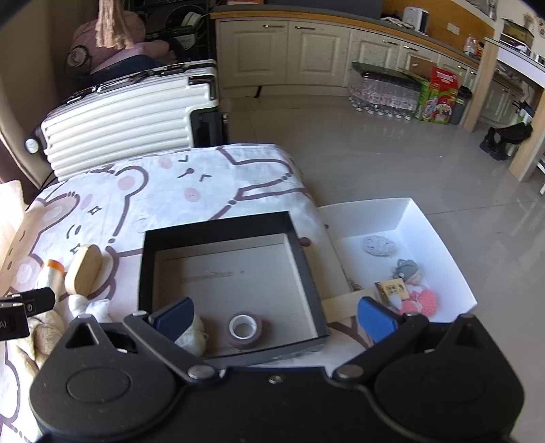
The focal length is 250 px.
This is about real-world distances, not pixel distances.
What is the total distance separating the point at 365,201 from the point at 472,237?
0.471 metres

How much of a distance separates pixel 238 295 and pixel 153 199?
26.9 cm

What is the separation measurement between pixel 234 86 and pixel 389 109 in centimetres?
85.8

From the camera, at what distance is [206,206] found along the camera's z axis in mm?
438

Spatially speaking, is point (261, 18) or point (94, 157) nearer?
point (94, 157)

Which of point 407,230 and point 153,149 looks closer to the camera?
point 153,149

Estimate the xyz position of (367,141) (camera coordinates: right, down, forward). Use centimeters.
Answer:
(38.8, -40.9, 99.3)

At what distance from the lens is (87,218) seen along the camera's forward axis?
411mm

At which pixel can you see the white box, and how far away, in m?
[391, 211], 0.585 m

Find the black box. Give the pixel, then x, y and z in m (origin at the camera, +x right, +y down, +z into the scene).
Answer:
(225, 225), at (-0.070, -0.014, 0.335)

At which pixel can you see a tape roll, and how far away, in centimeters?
[243,329], 29.1 centimeters

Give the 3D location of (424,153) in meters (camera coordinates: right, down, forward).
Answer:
(0.684, -0.387, 0.991)

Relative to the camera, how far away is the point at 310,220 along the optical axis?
1.423ft

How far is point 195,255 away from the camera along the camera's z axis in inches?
14.22

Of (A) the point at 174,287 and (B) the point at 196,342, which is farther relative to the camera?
(A) the point at 174,287

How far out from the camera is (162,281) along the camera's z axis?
13.05 inches

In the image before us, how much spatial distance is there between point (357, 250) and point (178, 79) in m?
0.561

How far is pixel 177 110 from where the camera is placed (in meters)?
0.478

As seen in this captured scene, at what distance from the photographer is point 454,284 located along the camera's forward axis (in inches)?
17.27

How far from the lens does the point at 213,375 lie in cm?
5.4
